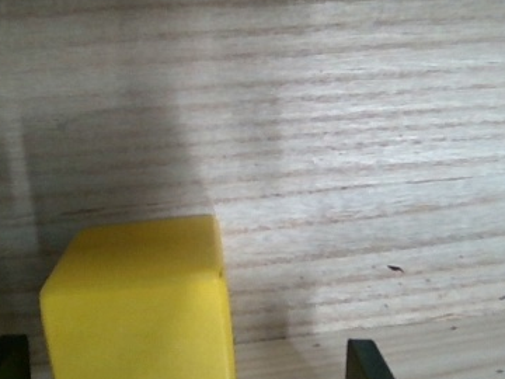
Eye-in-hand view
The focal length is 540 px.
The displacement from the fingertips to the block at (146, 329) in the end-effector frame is 11 millimeters left, 16 millimeters up and 18 millimeters back.
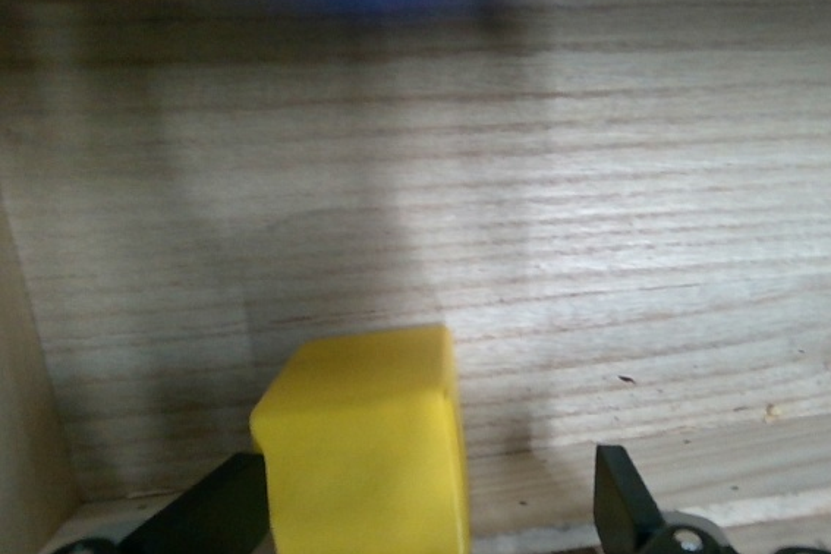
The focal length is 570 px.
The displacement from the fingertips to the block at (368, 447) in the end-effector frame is 15 millimeters left, 14 millimeters up and 23 millimeters back.
